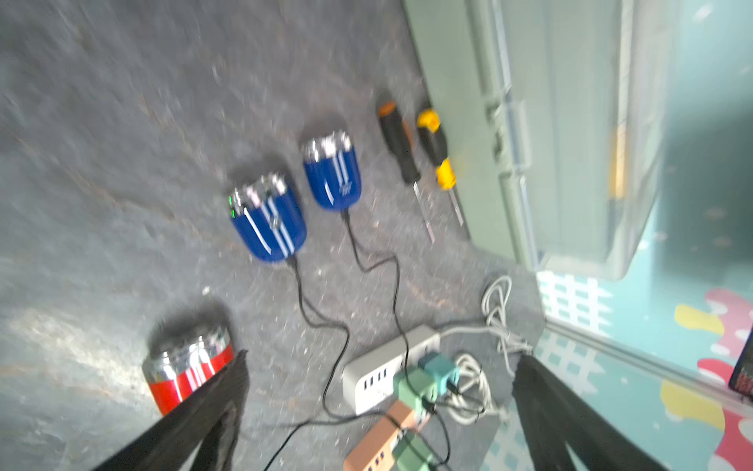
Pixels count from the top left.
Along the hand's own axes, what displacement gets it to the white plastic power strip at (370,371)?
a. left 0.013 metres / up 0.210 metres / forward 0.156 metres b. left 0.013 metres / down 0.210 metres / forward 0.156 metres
b
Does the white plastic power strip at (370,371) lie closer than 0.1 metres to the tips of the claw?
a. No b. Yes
a
